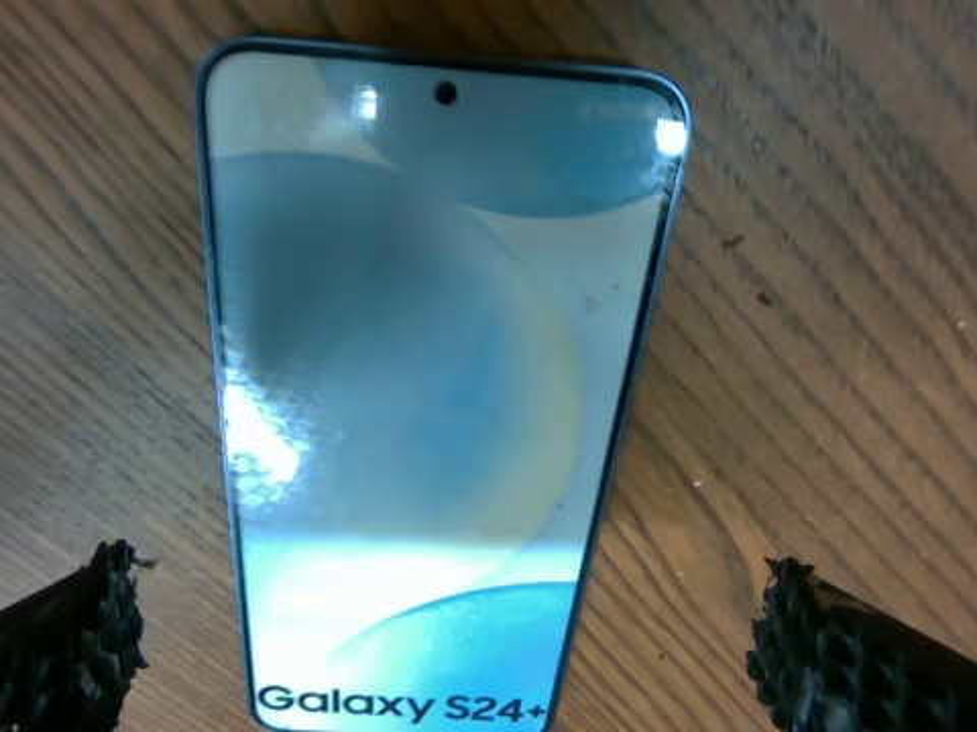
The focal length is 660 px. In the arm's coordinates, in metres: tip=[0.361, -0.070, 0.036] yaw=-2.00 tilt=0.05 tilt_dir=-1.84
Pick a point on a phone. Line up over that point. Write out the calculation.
Phone: at (440, 194)
Going straight down, the gripper lands at: (444, 457)
Error right in the image ≈ -0.001 m
Error up in the image ≈ 0.050 m
Image right, in the arm's axes = (cos(yaw), sin(yaw)) = (cos(-2.00), sin(-2.00)) = (-0.416, -0.909)
Image up, in the arm's axes = (-sin(yaw), cos(yaw)) = (0.909, -0.416)
Move = error right × image right + error up × image up = -0.001 × (-0.416, -0.909) + 0.050 × (0.909, -0.416) = (0.046, -0.020) m
Target = tip + move = (0.361, -0.070) + (0.046, -0.020) = (0.407, -0.090) m
Length of the move = √(0.046² + (-0.020)²) = 0.050 m
Lined up before moving (within 0.02 m)? 0.050 ≥ 0.02, so no
